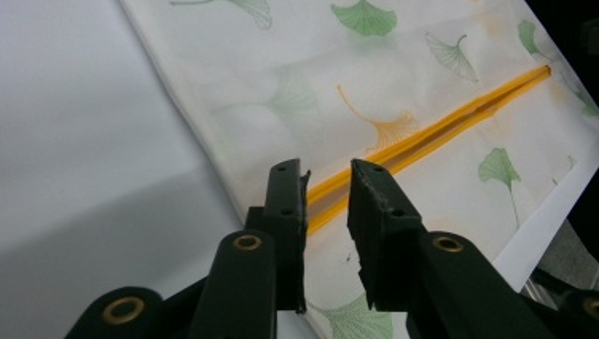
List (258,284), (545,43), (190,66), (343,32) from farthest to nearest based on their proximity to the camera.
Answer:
(545,43)
(343,32)
(190,66)
(258,284)

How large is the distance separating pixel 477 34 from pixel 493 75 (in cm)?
4.4

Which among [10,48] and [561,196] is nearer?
[10,48]

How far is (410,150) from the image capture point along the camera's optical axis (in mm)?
214

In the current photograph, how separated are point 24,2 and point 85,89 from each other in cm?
4.5

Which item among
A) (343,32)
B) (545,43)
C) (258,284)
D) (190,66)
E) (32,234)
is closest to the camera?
(258,284)

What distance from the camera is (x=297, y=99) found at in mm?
187

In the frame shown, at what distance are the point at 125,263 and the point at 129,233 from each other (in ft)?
0.036

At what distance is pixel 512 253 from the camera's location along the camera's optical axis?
229 millimetres

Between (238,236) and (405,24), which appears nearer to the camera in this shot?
(238,236)

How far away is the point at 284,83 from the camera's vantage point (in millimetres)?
187

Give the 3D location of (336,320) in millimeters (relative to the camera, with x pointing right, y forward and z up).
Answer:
(16, 152, -66)

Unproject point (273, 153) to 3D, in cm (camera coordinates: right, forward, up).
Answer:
(-1.3, 16.8, 0.8)

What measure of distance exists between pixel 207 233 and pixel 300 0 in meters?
0.158

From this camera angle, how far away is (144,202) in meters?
0.134

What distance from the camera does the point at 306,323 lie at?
0.478 ft

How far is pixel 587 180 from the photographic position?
31.3cm

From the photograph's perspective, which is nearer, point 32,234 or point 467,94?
point 32,234

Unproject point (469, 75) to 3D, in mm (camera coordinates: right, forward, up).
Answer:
(137, 279, 76)

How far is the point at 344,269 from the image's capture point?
0.533 feet

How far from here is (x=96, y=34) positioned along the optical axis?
14.8 cm

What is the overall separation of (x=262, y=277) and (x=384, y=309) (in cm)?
3.5
